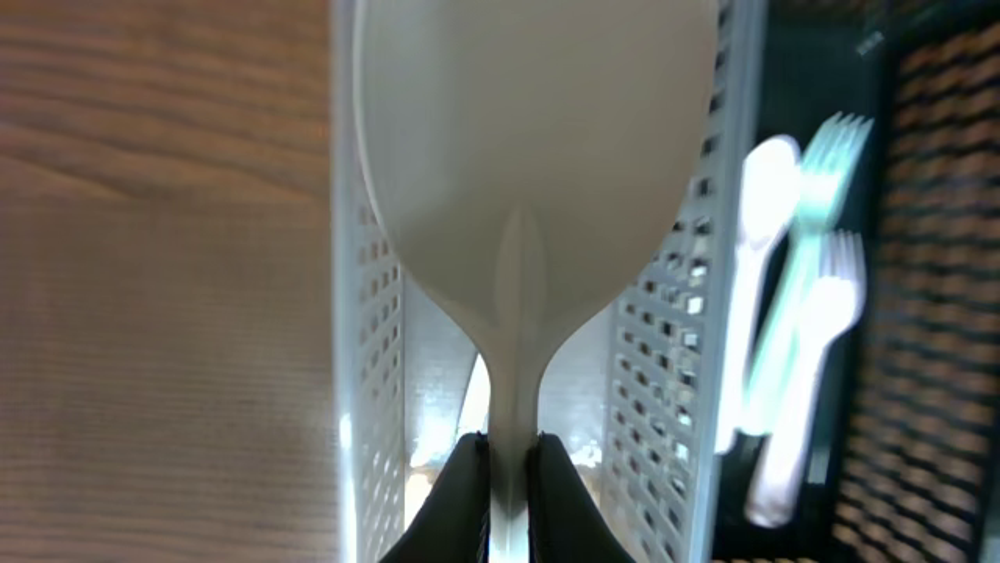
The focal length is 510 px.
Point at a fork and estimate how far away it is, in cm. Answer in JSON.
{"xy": [835, 296], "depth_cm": 25.1}
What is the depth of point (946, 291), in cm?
20.9
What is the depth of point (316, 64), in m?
0.23
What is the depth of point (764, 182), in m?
0.24
